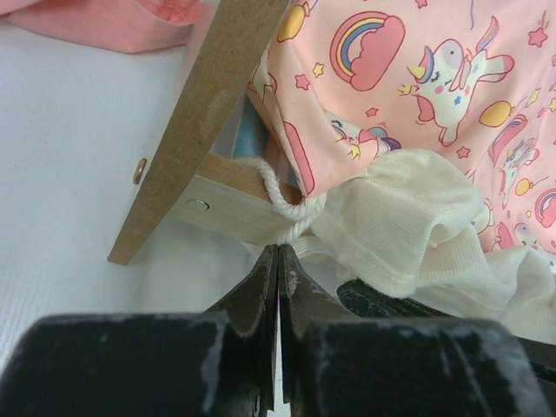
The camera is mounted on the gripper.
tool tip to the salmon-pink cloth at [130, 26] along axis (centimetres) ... 18.9
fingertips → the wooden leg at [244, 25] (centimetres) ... 9.9
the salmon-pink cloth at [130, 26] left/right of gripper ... left
